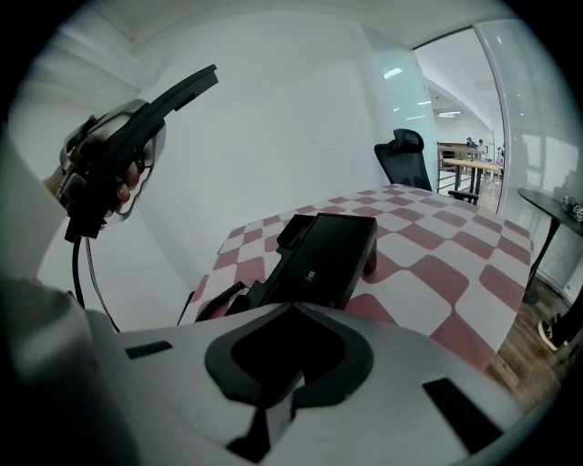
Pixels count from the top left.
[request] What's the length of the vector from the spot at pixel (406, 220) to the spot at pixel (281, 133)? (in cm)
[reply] 96.3 cm
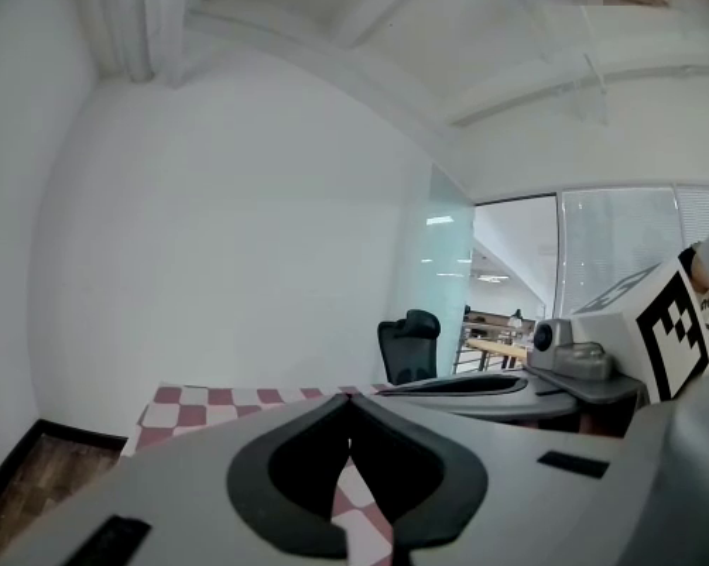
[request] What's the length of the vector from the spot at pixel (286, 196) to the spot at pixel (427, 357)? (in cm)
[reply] 127.6 cm
